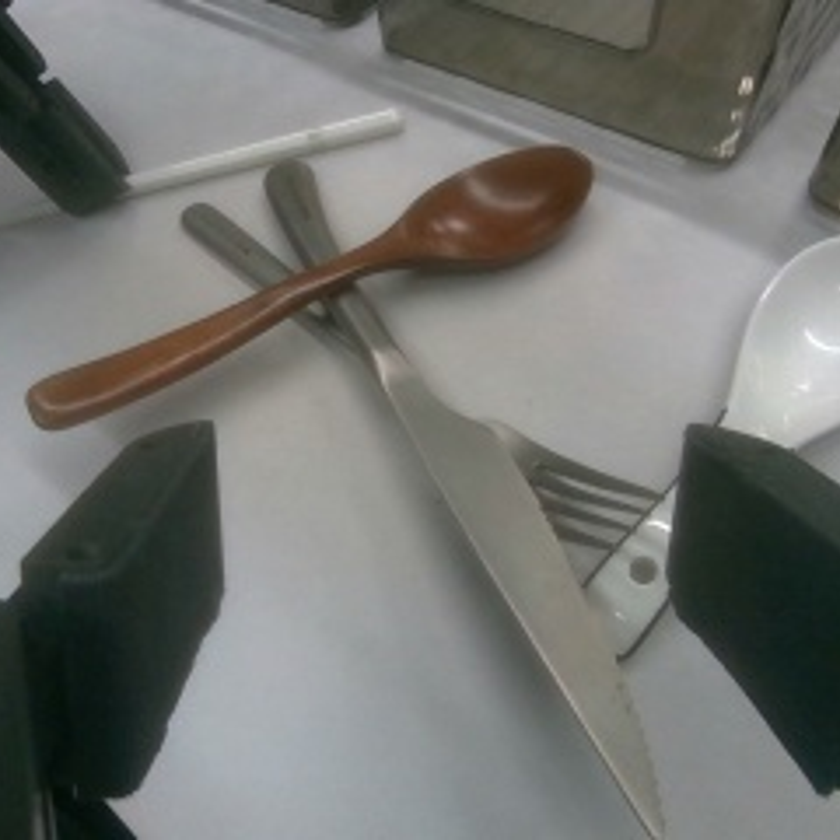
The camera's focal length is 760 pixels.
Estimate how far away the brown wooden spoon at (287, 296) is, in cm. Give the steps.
Real size: about 17.7 cm
Endpoints: (29, 399), (591, 175)
Size in the image = sqrt((591 - 29)^2 + (399 - 175)^2) = 605 px
Distance from the camera = focal length * real size / size in the image = 760 * 17.7 / 605 = 22.2 cm
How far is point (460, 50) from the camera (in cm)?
28.4
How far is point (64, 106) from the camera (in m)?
0.26
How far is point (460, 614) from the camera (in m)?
0.18
